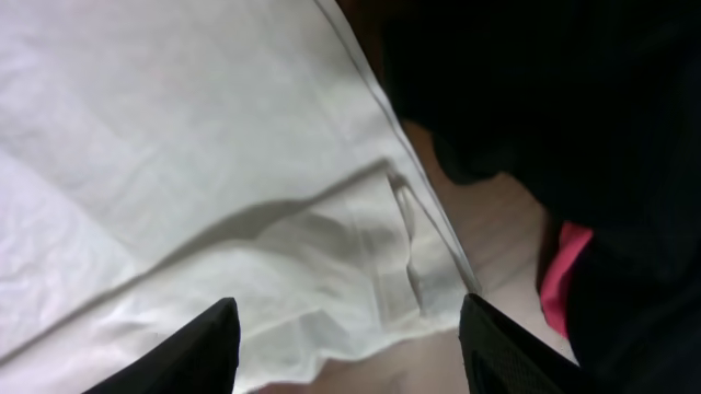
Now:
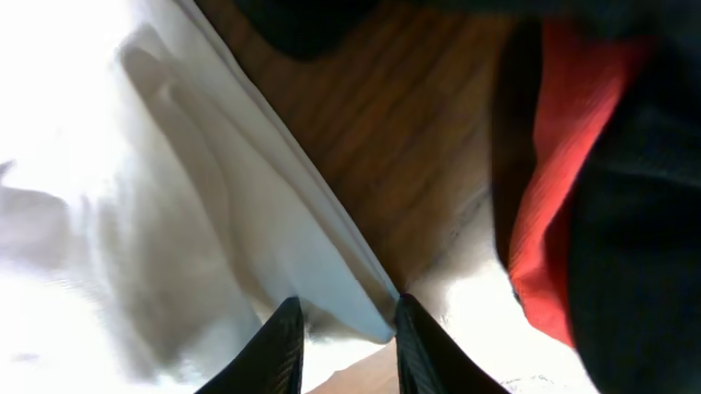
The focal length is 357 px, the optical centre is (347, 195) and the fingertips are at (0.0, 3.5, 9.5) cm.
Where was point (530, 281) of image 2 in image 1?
[549, 303]
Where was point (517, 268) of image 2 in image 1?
[544, 295]
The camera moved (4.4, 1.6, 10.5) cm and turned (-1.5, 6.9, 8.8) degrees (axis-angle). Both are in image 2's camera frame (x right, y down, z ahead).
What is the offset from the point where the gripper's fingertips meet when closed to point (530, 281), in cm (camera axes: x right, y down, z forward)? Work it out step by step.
Same point in image 1: (549, 303)
Lens distortion: small, but the point shifts too little to triangulate reliably
Depth ≈ 8.4 cm
Right of the camera = (x − centre x) × depth ÷ focal length = (530 − 347) × 8.4 ÷ 357 = 4.3 cm
Down from the camera = (y − centre y) × depth ÷ focal length = (281 − 195) × 8.4 ÷ 357 = 2.0 cm
From the fingertips = (right, down, depth) − fingertips = (4.3, 2.0, 8.4) − (0.0, 3.5, 9.5) = (4.3, -1.5, -1.1) cm
Between the fingers? maybe
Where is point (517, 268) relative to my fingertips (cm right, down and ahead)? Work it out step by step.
Same point in image 1: (544, 295)
Lens distortion: small, but the point shifts too little to triangulate reliably
Depth ≈ 8.4 cm
Right of the camera = (x − centre x) × depth ÷ focal length = (517 − 347) × 8.4 ÷ 357 = 4.0 cm
Down from the camera = (y − centre y) × depth ÷ focal length = (268 − 195) × 8.4 ÷ 357 = 1.7 cm
From the fingertips = (right, down, depth) − fingertips = (4.0, 1.7, 8.4) − (0.0, 3.5, 9.5) = (4.0, -1.8, -1.1) cm
Between the fingers? no
